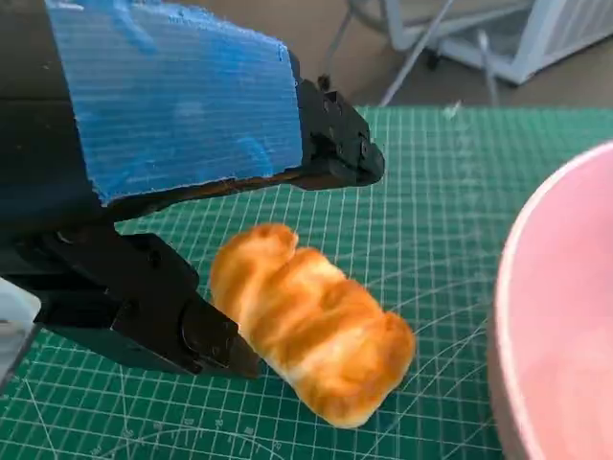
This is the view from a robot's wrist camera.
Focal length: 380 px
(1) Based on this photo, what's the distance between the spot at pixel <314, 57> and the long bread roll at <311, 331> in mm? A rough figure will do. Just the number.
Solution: 1534
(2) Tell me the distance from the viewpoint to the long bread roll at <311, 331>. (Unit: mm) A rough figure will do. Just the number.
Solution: 166
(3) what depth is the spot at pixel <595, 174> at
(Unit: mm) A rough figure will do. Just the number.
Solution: 145
